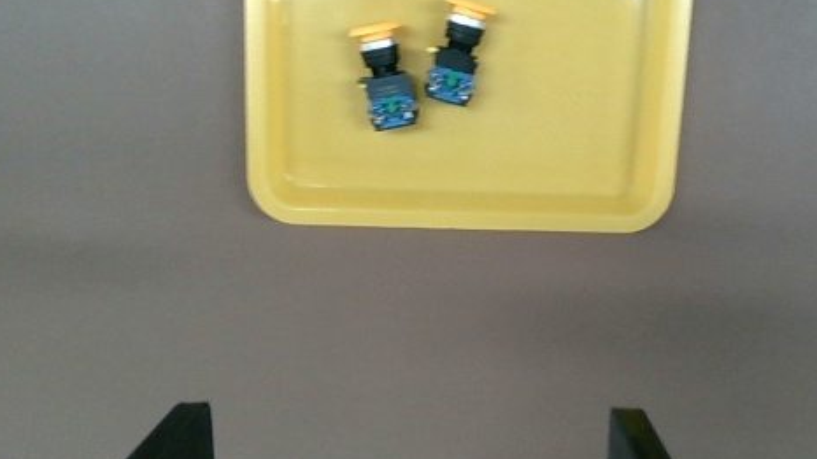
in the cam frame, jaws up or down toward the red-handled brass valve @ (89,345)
I'd need a view that shows the red-handled brass valve, and this one doesn't.
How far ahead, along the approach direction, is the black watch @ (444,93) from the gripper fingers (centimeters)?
I don't see any black watch in this image.
How far is the tray @ (598,141) from where the fingertips are (centimeters)?
42.3 centimeters
